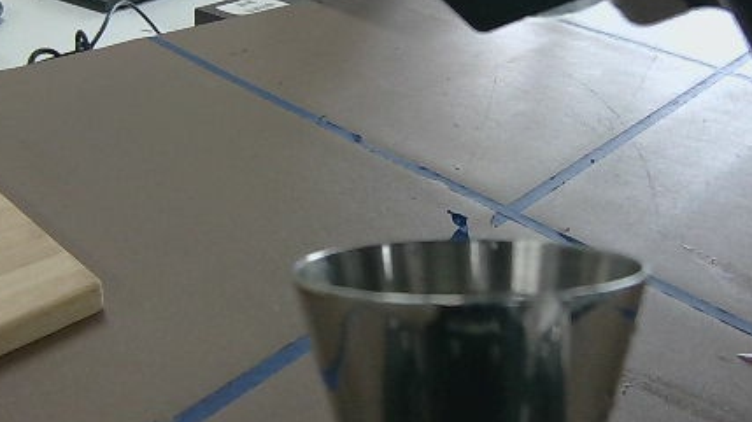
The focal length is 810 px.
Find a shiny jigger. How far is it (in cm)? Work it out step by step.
Location: (470, 356)
Edge pixels: (326, 387), (616, 387)
Size in pixels = 616 - 326 = 290 px
Actual size ≈ 3.6 cm
Depth = focal length × actual size / size in pixels = 810 × 3.6 / 290 = 10.1 cm
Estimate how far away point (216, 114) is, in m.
0.620
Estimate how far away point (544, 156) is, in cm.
60.9
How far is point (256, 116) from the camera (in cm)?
62.4
